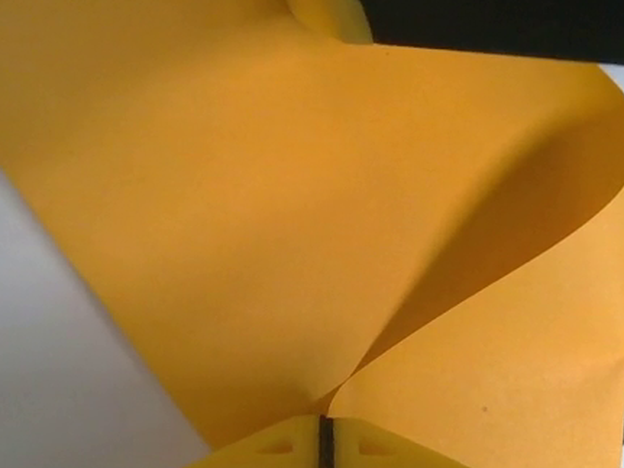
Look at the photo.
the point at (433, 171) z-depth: 0.105 meters
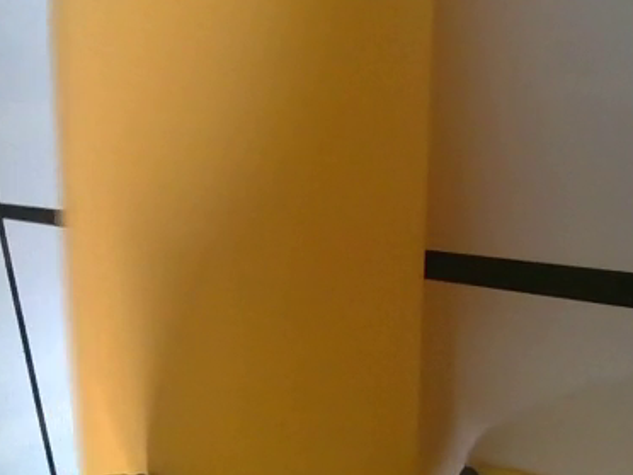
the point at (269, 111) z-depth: 0.079 meters
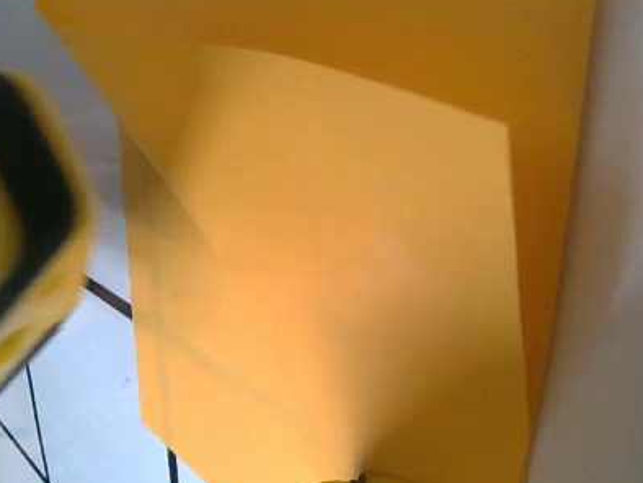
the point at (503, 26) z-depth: 0.061 meters
